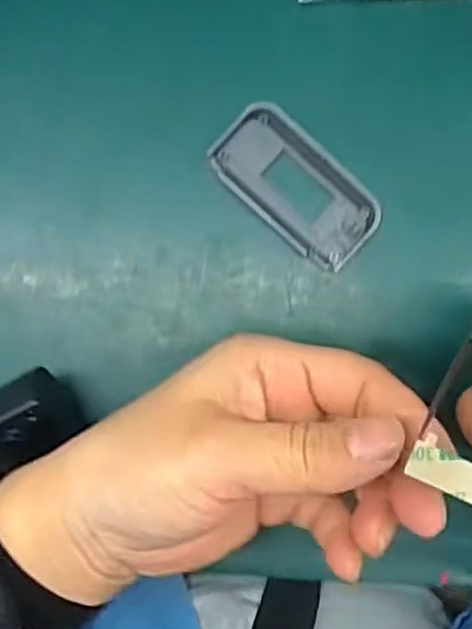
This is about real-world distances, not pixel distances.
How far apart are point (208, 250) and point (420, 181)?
0.098m

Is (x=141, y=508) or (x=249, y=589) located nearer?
(x=141, y=508)

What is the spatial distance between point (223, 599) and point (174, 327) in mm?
171

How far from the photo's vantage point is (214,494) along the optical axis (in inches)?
8.28

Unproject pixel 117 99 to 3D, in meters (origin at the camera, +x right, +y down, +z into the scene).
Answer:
(-0.052, -0.094, 0.323)

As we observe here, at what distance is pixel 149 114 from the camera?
1.055ft

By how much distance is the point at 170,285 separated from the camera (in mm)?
321

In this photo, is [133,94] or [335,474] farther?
[133,94]

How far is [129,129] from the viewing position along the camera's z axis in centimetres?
32.2

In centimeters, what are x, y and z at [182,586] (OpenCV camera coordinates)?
(-3.0, 15.6, 40.3)

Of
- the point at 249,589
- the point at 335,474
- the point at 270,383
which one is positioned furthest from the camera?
the point at 249,589

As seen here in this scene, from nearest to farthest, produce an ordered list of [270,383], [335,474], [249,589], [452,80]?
[335,474] → [270,383] → [452,80] → [249,589]

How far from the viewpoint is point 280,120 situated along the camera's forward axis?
0.316 meters

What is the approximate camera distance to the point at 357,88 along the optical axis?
317 mm

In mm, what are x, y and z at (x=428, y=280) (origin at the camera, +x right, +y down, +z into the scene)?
(87, -15, 321)

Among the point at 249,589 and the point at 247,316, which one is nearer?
the point at 247,316

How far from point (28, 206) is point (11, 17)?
0.082 m

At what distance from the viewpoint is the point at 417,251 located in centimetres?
32.0

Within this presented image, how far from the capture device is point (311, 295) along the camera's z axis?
1.046 ft

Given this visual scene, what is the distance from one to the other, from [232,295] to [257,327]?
0.018 metres

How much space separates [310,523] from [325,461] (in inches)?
2.67

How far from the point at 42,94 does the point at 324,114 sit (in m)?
0.124

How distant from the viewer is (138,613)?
1.265 feet
